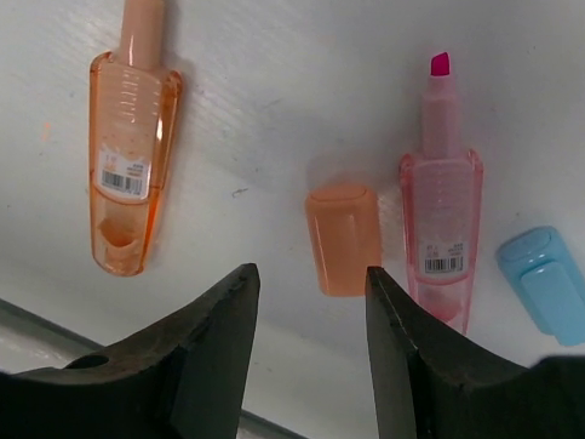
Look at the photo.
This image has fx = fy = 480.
Which one is the hand closer to, the orange highlighter at (136, 92) or the pink highlighter at (442, 177)? Answer: the pink highlighter
How far must the arm move sideways so the gripper is aligned with the orange cap at (343, 212), in m? Roughly is fine. Answer: right: 0.01 m
How much further along its pointing direction must the tool tip go to reach the level of the orange cap at (343, 212), in m? Roughly is fine. Answer: 0.02 m
Are the gripper fingertips closer than 0.12 m to the blue cap at (537, 262)? Answer: yes
